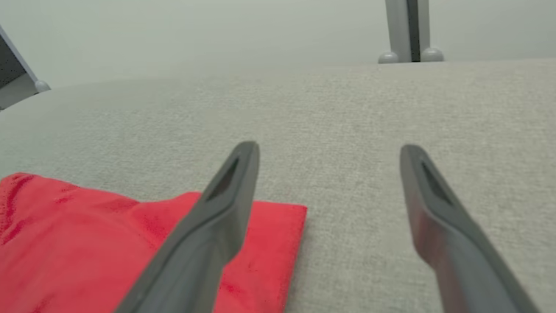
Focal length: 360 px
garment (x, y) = (x=56, y=286)
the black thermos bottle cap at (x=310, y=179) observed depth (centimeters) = No black thermos bottle cap visible.
